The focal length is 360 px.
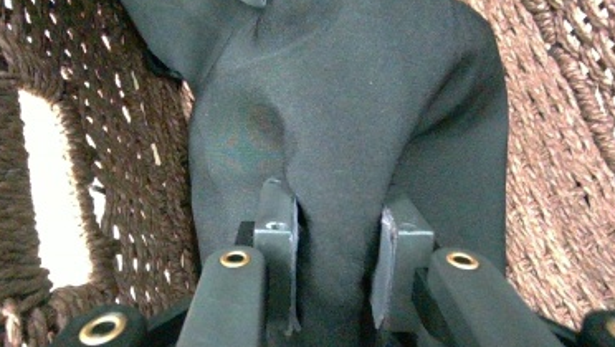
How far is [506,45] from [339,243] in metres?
0.199

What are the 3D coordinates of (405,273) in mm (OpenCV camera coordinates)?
(20, 21, 76)

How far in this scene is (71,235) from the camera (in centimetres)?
12.9

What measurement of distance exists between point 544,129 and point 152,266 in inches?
8.62

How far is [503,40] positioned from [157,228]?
0.226 m

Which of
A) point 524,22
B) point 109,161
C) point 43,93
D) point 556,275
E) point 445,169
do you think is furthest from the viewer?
point 524,22

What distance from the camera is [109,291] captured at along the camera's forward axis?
5.23 inches

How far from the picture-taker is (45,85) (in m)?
0.138

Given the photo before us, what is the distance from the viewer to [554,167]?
0.198 metres

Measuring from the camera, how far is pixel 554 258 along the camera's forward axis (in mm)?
187

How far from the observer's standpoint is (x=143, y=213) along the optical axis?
0.178m

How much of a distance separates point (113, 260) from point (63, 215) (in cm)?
2.6

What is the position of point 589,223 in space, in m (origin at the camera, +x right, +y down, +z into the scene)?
(0.145, 0.026, 0.190)

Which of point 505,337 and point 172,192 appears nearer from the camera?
point 505,337

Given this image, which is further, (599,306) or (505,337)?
(599,306)

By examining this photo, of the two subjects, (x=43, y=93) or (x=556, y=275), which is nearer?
(x=43, y=93)

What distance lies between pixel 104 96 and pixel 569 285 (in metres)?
0.256

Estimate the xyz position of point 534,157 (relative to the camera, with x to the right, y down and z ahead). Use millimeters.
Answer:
(124, -9, 200)

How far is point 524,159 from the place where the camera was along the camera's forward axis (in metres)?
0.200

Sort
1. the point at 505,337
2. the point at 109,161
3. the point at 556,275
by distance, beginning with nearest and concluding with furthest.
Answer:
the point at 505,337 < the point at 109,161 < the point at 556,275

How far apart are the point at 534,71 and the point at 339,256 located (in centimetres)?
19.7

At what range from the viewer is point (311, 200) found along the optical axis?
8.0 cm

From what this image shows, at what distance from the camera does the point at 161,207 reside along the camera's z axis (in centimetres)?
19.7
